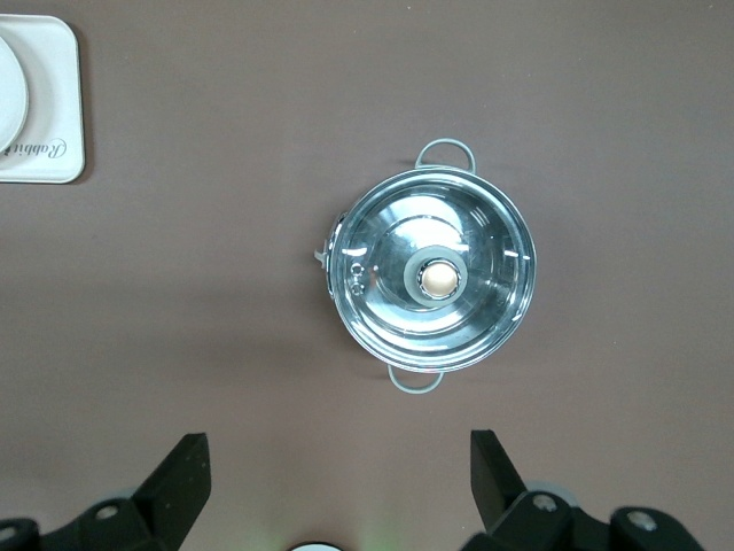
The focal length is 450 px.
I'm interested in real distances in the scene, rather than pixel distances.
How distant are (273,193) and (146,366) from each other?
1.070 ft

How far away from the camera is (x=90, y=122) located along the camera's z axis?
0.622 metres

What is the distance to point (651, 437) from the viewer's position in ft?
2.252

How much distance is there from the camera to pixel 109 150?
24.71 inches

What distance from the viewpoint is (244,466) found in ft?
2.259

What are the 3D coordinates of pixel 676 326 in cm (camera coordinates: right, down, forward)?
(46.3, 7.4, 66.4)

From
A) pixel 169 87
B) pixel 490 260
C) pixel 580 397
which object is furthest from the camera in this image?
pixel 580 397

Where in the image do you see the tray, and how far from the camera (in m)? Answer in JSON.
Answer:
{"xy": [57, 103], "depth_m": 0.615}

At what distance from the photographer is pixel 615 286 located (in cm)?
65.6

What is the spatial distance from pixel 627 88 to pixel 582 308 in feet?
1.044

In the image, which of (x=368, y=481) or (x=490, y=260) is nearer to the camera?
(x=490, y=260)

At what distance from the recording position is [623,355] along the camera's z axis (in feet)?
2.196

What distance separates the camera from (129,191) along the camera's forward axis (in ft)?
2.084

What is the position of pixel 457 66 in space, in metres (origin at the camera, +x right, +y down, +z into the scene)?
(0.122, -0.295, 0.616)

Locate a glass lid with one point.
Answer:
[431,276]

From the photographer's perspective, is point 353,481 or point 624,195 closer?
point 624,195

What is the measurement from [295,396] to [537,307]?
38.8 cm

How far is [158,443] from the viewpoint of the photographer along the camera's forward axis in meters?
0.683

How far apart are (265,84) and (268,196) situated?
0.510 ft
